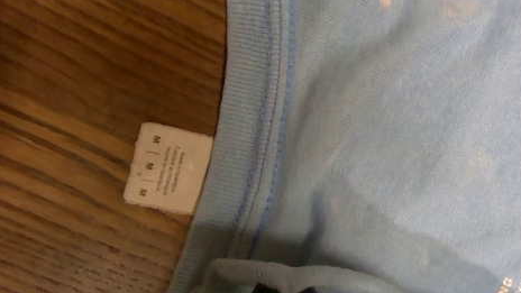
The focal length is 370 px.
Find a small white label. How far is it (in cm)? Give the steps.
Position in the image: (172, 153)
Endpoints: (159, 208), (178, 129)
Span in the image = √((178 - 159)² + (208 - 129)²) = 81 px
Actual span ≈ 2.6 cm
Depth = focal length · actual span / span in the image = 370 · 2.6 / 81 = 11.9 cm
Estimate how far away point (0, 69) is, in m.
0.106
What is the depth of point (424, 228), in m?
0.135
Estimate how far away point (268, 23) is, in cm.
11.6
